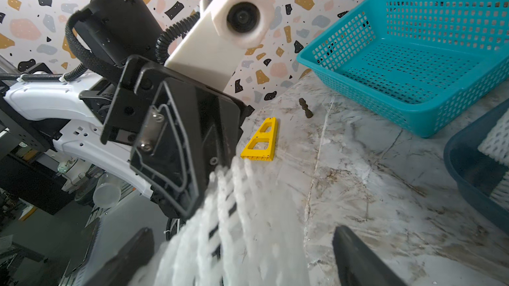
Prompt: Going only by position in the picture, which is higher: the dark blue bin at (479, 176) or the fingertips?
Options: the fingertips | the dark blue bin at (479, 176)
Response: the dark blue bin at (479, 176)

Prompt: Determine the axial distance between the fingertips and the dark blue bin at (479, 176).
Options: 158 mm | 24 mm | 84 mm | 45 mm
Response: 158 mm

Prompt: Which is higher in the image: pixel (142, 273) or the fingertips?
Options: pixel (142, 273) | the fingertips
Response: the fingertips

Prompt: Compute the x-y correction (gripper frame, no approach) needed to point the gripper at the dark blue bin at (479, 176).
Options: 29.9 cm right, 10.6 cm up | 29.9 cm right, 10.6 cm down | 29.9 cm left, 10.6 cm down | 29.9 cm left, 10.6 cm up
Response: 29.9 cm right, 10.6 cm down

